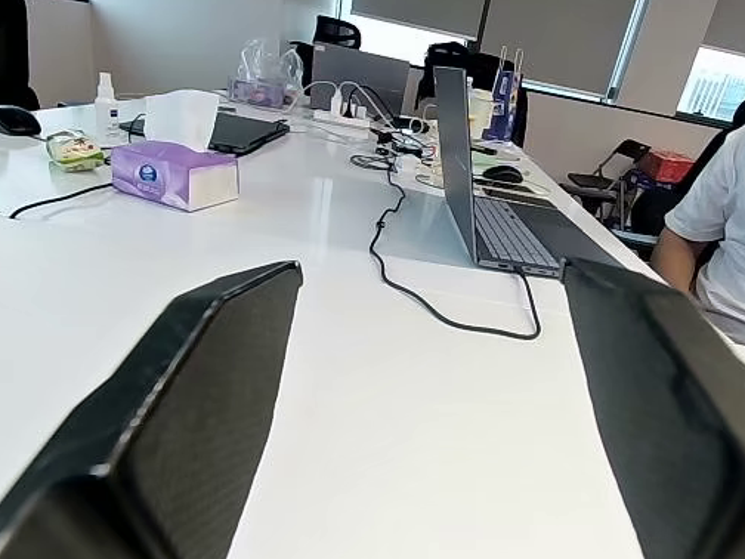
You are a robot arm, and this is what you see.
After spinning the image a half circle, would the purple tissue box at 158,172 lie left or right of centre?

Right.

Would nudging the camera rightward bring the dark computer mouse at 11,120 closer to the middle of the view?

No.

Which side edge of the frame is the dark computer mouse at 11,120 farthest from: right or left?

Right.

